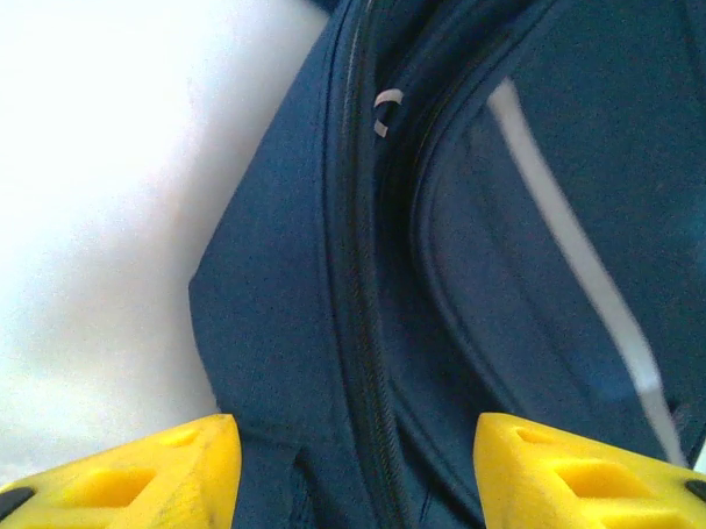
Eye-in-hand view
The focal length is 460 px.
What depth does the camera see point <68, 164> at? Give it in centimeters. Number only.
13.6
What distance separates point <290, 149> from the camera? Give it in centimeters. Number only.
11.3
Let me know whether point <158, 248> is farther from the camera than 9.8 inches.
No
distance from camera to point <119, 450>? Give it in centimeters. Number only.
7.5
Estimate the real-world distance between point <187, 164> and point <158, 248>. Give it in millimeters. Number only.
30
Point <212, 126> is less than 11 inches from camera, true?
Yes
